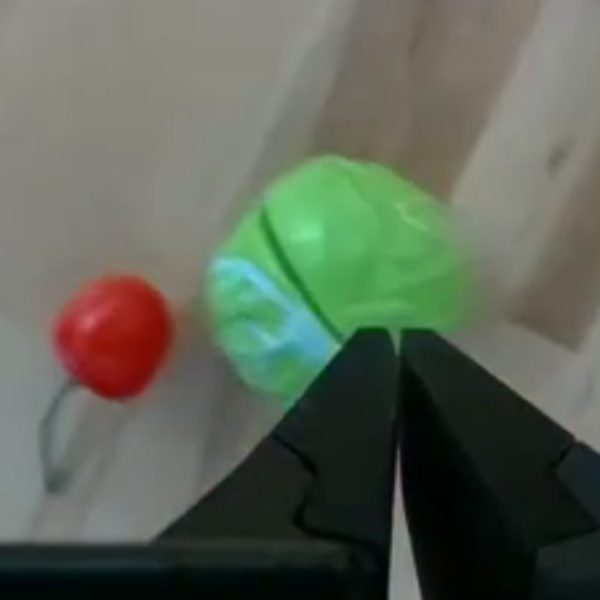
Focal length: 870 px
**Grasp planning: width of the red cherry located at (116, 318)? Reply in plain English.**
From the image, the width of the red cherry located at (116, 318) is estimated at 2.5 cm.

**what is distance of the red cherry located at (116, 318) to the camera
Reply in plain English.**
Measured from the camera, the red cherry located at (116, 318) is 18.0 cm away.

